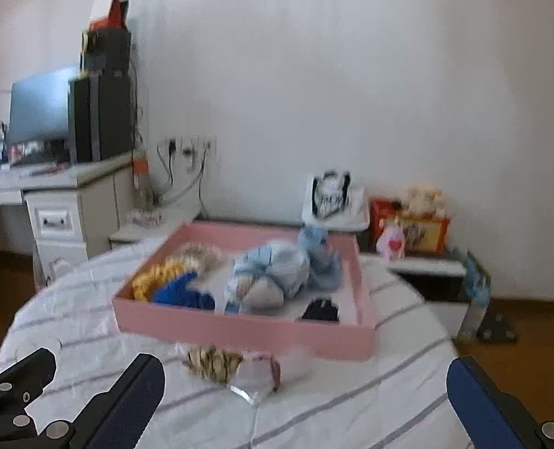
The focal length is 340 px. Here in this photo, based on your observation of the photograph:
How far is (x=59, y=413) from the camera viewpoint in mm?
220

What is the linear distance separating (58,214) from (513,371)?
226.0 cm

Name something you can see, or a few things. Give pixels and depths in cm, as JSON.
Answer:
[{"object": "pink tray", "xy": [248, 331], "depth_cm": 31.8}, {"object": "leopard-print scrunchie", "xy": [212, 364], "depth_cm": 27.8}, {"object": "striped white cloth", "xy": [253, 446], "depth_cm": 21.8}]

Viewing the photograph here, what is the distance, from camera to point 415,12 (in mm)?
1421

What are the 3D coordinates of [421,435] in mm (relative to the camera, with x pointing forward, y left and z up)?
(221, -118, -174)

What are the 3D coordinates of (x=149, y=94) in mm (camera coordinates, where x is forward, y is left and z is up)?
(1751, 736, 762)

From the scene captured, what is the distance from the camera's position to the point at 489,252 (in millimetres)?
1782

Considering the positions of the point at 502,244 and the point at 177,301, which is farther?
the point at 502,244

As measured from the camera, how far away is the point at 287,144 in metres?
1.758

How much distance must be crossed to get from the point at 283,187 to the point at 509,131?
1.352m

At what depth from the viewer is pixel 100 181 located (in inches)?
60.25

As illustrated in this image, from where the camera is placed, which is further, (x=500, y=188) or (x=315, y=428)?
(x=500, y=188)

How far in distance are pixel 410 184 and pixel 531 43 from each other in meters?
1.215

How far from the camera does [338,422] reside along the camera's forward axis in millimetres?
241

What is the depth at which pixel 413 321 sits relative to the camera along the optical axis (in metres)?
0.383

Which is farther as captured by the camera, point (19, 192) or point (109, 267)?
point (19, 192)

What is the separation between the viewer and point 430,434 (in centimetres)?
22.1

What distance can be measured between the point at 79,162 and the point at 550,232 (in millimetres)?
2843
